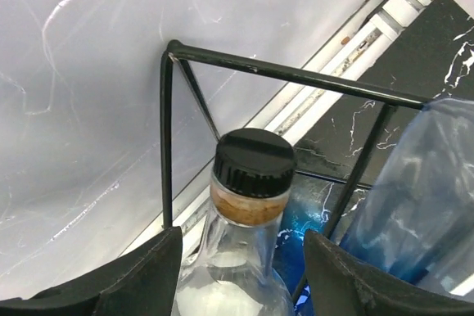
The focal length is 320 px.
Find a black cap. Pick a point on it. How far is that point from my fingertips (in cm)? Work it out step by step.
Where the fingertips would meet: pixel (242, 236), depth ≈ 14.9 cm
Black cap: pixel (255, 162), depth ≈ 10.4 cm
Ahead = object depth - fingertip depth = 10.4 - 14.9 = -4.5 cm
Right of the fingertips ≈ 0.5 cm
Down from the fingertips ≈ -2.9 cm
Total distance = sqrt(ahead^2 + right^2 + down^2) = sqrt((-4.5)^2 + 0.5^2 + (-2.9)^2) = 5.4 cm
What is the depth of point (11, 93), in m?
0.08
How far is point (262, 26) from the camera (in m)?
0.17
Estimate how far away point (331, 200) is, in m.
0.31
